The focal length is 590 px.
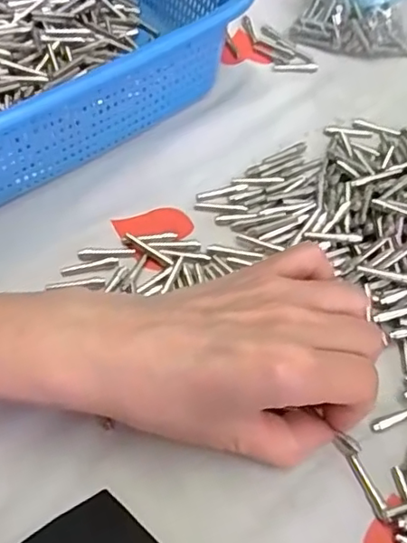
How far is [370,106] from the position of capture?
377 mm

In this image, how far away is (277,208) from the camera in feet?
1.050

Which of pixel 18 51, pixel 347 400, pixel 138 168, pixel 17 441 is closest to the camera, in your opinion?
pixel 347 400

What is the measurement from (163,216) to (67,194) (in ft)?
0.185

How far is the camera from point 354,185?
0.323 metres

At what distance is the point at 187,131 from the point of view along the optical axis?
14.07 inches

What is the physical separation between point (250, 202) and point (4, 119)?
0.445ft

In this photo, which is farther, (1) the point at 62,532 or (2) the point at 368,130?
(2) the point at 368,130

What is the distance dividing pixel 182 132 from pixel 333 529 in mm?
233

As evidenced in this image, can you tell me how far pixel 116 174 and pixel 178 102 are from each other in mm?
66

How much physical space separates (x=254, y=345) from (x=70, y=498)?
10.0 centimetres

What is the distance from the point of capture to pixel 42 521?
0.754ft

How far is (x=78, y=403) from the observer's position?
214 millimetres

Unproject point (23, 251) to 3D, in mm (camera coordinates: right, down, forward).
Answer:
(-95, -11, 306)

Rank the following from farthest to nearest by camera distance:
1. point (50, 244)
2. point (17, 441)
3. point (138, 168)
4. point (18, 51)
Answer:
1. point (18, 51)
2. point (138, 168)
3. point (50, 244)
4. point (17, 441)

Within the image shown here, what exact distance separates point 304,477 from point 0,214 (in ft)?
0.680

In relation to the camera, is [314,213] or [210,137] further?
[210,137]

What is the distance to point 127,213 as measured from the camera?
1.047 feet

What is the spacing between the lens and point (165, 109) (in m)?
0.353

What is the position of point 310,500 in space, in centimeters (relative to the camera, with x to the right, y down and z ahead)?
(4.4, 9.3, 24.1)

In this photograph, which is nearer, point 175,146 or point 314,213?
point 314,213

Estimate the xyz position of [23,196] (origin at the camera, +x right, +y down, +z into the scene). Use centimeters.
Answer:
(-10.1, -4.2, 32.4)

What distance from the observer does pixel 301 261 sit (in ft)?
0.792
